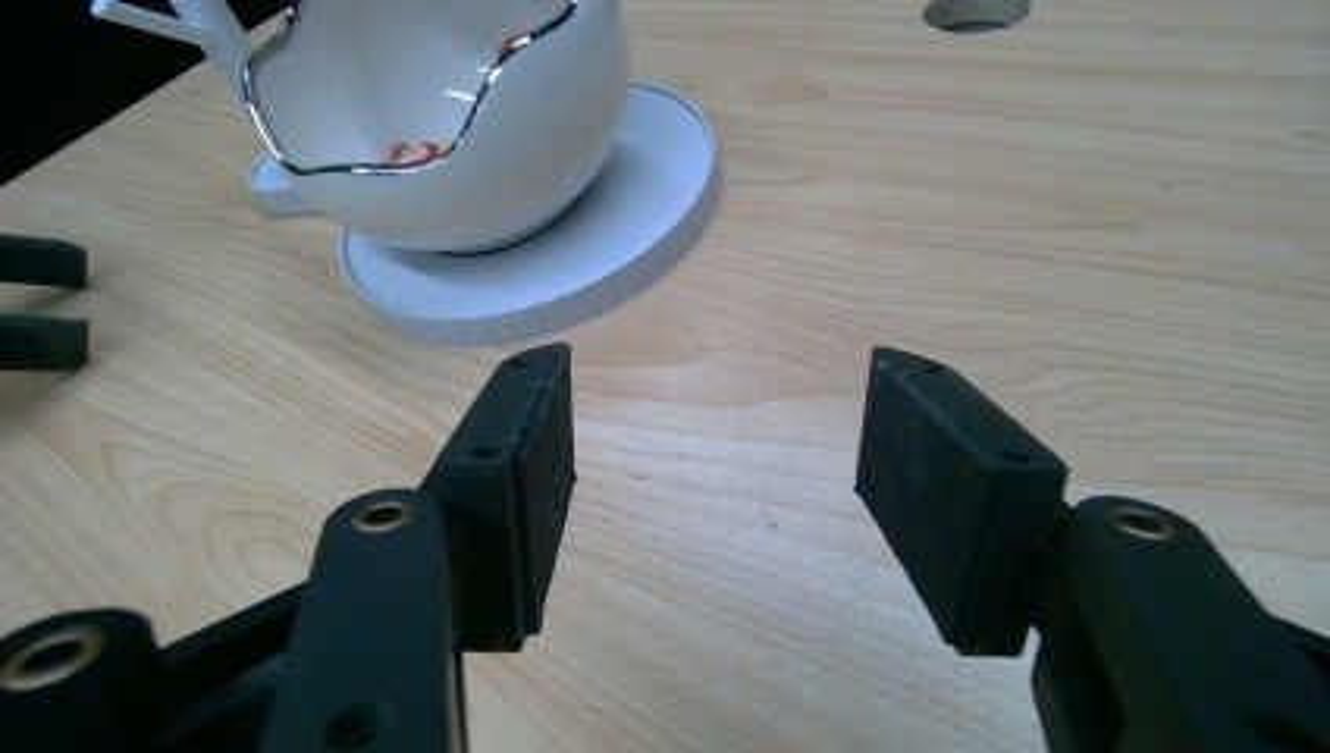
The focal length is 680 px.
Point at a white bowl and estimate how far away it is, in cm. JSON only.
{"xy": [437, 105], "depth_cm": 29.2}
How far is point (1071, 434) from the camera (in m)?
0.185
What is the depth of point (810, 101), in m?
0.316
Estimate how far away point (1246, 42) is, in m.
0.278
